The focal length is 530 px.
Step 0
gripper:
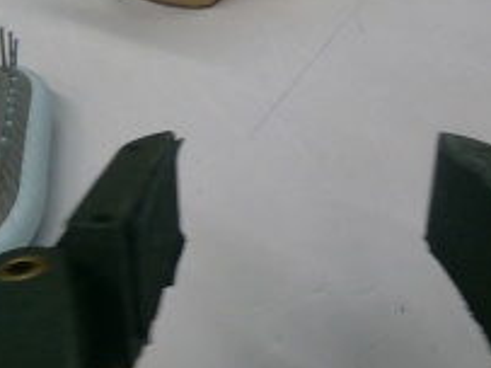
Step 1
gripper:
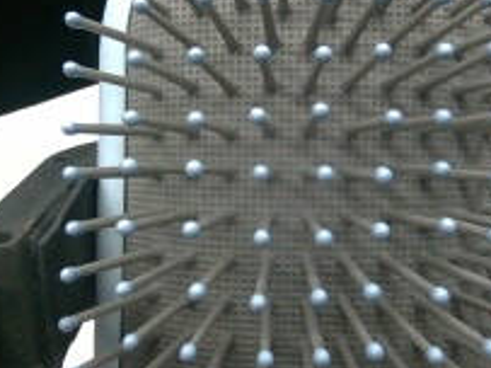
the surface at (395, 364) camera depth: 3.3 inches
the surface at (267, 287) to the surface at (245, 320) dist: 0.4 inches
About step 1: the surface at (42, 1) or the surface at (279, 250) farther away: the surface at (42, 1)
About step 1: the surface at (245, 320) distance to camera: 3.6 inches
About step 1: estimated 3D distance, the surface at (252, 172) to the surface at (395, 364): 1.5 inches
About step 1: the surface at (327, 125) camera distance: 3.4 inches
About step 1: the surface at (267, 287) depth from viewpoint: 3.3 inches
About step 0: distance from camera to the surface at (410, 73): 8.6 inches
